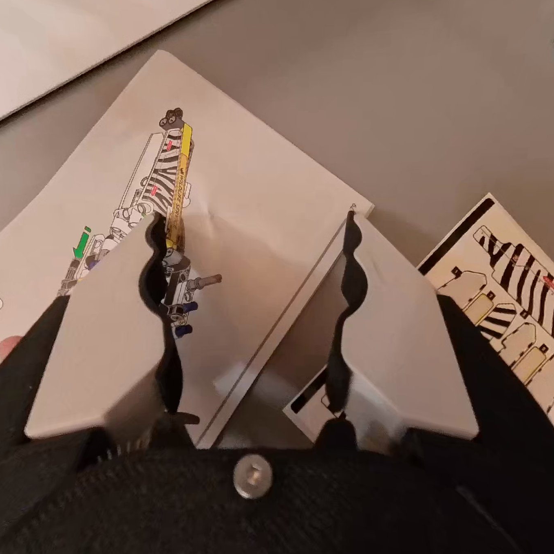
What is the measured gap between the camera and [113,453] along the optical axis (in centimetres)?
6.5

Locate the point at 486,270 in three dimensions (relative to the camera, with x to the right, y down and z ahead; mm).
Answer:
(102, -4, 168)

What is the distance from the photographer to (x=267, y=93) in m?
0.15

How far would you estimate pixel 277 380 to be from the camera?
0.15m

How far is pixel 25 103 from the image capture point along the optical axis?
0.14 meters

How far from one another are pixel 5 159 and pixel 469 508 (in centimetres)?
19.4

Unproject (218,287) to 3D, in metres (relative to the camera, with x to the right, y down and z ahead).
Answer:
(-0.027, 0.004, 0.149)

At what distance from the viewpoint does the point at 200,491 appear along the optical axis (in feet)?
0.17

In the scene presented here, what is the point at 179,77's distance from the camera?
0.15 metres

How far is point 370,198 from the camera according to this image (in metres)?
0.16

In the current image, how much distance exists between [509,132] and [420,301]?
0.454 ft

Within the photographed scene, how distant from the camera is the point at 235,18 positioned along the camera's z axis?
153 millimetres

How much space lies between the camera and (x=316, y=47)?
0.518 ft

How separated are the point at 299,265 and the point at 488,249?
3.77 inches

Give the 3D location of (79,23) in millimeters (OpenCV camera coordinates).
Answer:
(-92, -118, 139)

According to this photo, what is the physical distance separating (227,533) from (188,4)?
0.20m
